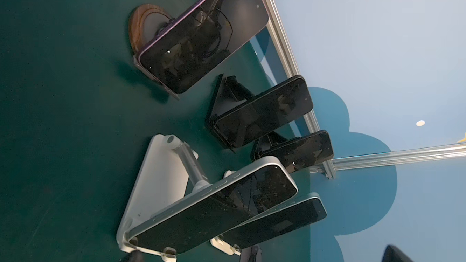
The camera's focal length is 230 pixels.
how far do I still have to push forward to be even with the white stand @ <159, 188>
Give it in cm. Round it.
12 centimetres
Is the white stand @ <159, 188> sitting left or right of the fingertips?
left
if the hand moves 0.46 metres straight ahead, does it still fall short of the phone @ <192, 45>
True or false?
false
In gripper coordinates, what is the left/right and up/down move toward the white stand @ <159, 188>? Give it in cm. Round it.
left by 11 centimetres, down by 9 centimetres
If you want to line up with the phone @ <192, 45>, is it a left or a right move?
left
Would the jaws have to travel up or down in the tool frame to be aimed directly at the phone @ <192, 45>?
up
